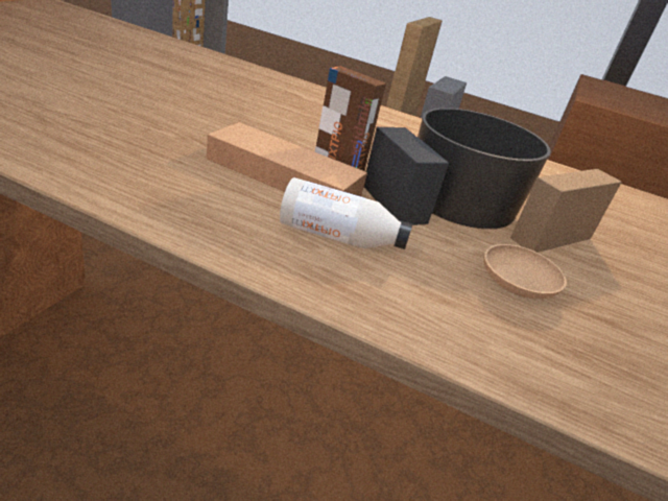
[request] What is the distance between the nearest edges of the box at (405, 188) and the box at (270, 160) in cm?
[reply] 1.5
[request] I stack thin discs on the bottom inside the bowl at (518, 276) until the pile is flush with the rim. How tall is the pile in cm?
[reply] 1.8
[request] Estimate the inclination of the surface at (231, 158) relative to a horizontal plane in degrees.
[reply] 90
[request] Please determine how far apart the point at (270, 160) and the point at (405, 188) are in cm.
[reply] 17.2
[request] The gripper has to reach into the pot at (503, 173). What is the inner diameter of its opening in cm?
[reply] 16.5
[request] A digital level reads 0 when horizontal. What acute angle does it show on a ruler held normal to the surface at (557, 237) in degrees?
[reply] 0
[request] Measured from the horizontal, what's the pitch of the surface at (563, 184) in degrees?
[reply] 1
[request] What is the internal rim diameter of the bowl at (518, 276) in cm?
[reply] 8.6
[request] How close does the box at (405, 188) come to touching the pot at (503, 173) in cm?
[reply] 0.8
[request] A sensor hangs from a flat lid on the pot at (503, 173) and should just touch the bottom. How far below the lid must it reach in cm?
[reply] 9.7
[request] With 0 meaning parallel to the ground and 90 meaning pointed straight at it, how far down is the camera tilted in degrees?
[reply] 33
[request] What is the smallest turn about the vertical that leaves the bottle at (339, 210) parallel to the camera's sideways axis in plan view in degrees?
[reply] 15
